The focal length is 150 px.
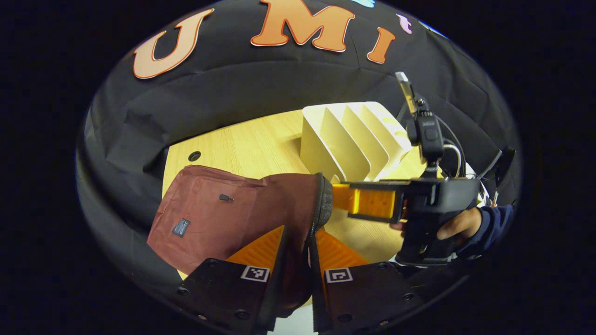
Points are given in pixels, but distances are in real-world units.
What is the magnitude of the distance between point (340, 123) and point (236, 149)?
0.38 metres

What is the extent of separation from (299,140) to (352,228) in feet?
1.34

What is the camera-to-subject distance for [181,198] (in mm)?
306

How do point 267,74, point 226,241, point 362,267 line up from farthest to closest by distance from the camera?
point 267,74, point 226,241, point 362,267

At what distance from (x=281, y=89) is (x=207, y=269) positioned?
0.64 metres

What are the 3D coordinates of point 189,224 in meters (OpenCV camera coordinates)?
(-0.266, 0.153, 0.270)

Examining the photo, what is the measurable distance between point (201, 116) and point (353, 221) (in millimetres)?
667

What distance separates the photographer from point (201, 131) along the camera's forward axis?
521 mm

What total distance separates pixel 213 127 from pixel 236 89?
0.713 ft

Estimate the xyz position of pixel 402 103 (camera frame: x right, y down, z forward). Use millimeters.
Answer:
(1007, -730, 1041)

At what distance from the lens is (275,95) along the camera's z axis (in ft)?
1.77

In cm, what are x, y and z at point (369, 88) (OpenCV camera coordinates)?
(44.6, -57.2, 71.4)

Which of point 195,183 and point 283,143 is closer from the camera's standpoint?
point 195,183

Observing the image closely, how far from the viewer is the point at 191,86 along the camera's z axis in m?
0.32

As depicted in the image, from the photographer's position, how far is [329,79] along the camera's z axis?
1.842 ft

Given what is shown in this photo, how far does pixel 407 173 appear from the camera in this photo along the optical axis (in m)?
0.51

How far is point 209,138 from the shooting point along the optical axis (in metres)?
0.54

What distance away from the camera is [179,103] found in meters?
0.34

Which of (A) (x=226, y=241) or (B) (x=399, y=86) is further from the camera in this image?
(B) (x=399, y=86)

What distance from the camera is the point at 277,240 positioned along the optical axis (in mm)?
110

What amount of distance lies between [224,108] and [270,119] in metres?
0.23

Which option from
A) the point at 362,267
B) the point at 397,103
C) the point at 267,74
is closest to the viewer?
the point at 362,267

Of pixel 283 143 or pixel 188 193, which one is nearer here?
pixel 188 193
